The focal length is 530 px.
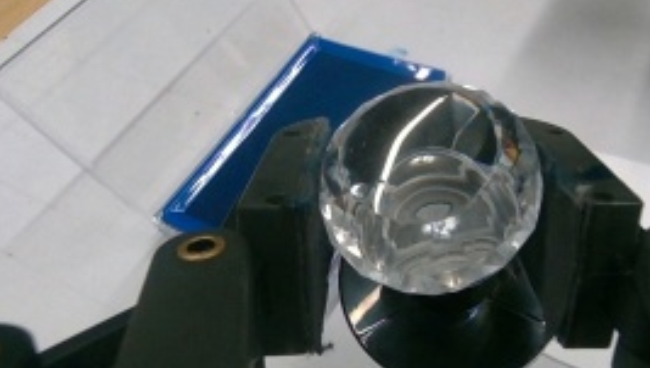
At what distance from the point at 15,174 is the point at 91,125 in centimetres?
10.2

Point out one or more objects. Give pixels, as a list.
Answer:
- stamp (429, 198)

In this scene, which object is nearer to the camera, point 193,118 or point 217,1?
point 217,1

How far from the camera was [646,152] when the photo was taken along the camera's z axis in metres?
0.23

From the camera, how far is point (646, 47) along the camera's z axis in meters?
0.27

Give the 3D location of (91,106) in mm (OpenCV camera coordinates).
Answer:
(-99, -33, 242)

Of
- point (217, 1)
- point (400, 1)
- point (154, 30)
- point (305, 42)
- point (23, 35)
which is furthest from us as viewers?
point (23, 35)

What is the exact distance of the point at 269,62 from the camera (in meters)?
0.33

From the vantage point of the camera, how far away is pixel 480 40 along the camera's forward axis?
0.978 ft

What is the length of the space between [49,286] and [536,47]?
27.6 centimetres

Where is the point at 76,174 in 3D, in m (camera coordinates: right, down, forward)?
(-0.132, -0.005, 0.304)

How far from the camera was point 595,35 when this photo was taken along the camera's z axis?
0.923 feet

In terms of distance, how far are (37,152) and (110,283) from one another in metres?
0.11

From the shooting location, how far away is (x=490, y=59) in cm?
28.7

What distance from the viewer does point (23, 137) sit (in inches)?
12.99

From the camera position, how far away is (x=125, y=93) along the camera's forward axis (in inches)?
10.04

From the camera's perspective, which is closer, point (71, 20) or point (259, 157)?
point (71, 20)

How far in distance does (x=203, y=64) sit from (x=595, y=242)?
0.30 m
